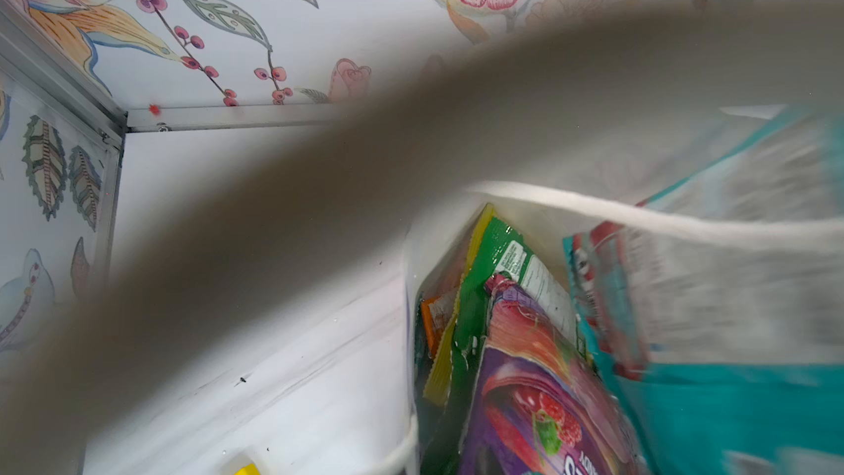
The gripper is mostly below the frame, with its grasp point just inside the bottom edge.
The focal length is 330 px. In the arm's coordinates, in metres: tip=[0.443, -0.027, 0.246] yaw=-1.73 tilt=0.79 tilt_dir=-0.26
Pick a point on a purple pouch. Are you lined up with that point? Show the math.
Purple pouch: pixel (557, 424)
Going straight down, the gripper lands at: (436, 452)
Error right in the picture ≈ 0.052 m
Error up in the picture ≈ 0.007 m
Picture right, in the arm's axes = (cos(yaw), sin(yaw)) = (cos(-1.73), sin(-1.73)) = (-0.159, -0.987)
Picture up, in the arm's axes = (-sin(yaw), cos(yaw)) = (0.987, -0.159)
Move = error right × picture right + error up × picture up = 0.052 × (-0.159, -0.987) + 0.007 × (0.987, -0.159) = (-0.001, -0.052) m
Goal = tip + move = (0.443, -0.027) + (-0.001, -0.052) = (0.442, -0.079) m
Distance to move = √((-0.001)² + (-0.052)²) = 0.052 m
Lined up (within 0.02 m)? 0.052 ≥ 0.02, so no
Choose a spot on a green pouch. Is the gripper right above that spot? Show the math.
Green pouch: pixel (486, 270)
Going straight down, the gripper lands at: (436, 452)
Error right in the picture ≈ 0.036 m
Error up in the picture ≈ 0.088 m
Picture right, in the arm's axes = (cos(yaw), sin(yaw)) = (cos(-1.73), sin(-1.73)) = (-0.159, -0.987)
Picture up, in the arm's axes = (-sin(yaw), cos(yaw)) = (0.987, -0.159)
Move = error right × picture right + error up × picture up = 0.036 × (-0.159, -0.987) + 0.088 × (0.987, -0.159) = (0.081, -0.050) m
Goal = tip + move = (0.443, -0.027) + (0.081, -0.050) = (0.524, -0.077) m
Distance to move = √(0.081² + (-0.050)²) = 0.095 m
Lined up (within 0.02 m)? 0.095 ≥ 0.02, so no
